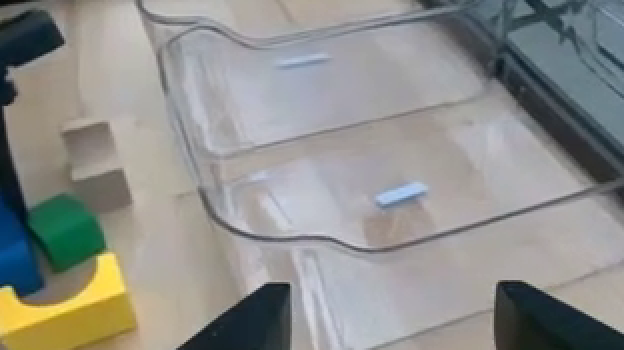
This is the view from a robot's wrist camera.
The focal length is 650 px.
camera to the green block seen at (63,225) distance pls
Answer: 35.4 cm
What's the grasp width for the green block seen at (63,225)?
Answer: 3.1 cm
